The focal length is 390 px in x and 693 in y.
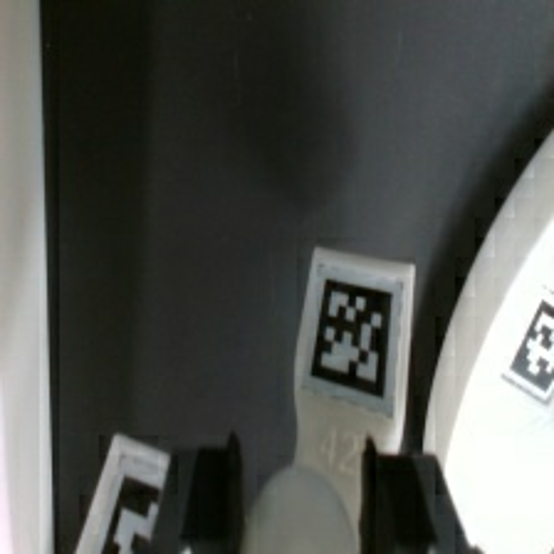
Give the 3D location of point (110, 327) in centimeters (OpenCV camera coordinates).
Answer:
(-6.4, 1.2, 14.6)

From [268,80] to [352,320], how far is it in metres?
0.057

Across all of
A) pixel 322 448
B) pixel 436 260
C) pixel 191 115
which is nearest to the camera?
pixel 322 448

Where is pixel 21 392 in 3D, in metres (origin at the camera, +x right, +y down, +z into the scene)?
(-0.091, 0.024, 0.137)

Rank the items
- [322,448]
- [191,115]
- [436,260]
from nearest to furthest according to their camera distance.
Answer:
1. [322,448]
2. [191,115]
3. [436,260]

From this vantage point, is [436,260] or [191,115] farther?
[436,260]

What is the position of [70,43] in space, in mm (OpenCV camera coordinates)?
(-64, -39, 119)

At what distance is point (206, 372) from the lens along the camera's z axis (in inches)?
6.09

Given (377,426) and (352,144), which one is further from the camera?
(352,144)

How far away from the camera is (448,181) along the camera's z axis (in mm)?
139

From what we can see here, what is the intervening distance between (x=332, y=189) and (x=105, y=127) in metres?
0.076

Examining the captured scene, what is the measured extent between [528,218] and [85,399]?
16.6cm

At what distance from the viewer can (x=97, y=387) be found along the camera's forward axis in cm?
15.3

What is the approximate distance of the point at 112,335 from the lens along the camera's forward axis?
147 millimetres

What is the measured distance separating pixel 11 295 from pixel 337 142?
4.37 inches

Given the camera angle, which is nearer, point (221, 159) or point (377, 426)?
point (377, 426)

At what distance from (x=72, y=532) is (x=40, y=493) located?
2.3cm

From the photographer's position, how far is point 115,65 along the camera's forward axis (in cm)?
12.1

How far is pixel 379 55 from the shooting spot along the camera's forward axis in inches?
4.95

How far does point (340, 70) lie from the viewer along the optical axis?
0.414 ft

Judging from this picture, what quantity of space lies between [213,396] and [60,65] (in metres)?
0.085

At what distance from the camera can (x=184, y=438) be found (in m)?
0.162

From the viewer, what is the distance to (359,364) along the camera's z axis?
0.088 m
